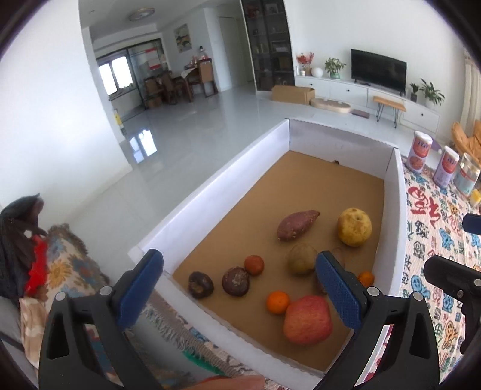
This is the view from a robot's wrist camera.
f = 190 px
The sweet potato located at (296, 224) has a width of 3.7 cm.
The actual distance between the yellow fruit located at (354, 226) and the long white box located at (188, 225) is close to 25.9 cm.
The depth of the long white box located at (188, 225) is 28.0 cm.
